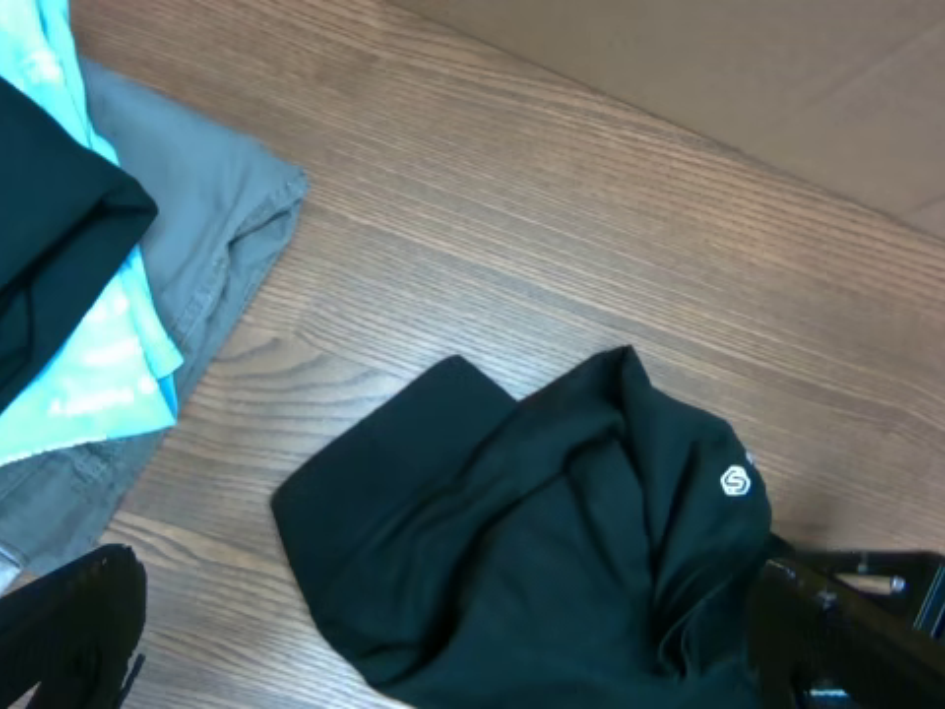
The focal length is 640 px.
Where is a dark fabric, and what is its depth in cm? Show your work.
Pixel: (524, 544)
Endpoints: (280, 527), (768, 527)
Size in pixels = 768 - 280 = 488 px
True size ≈ 30.1 cm
Depth = focal length × true size / size in pixels = 640 × 30.1 / 488 = 39.5 cm
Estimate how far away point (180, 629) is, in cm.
35.1
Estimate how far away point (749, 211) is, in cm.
48.8
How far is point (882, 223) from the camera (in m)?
0.51
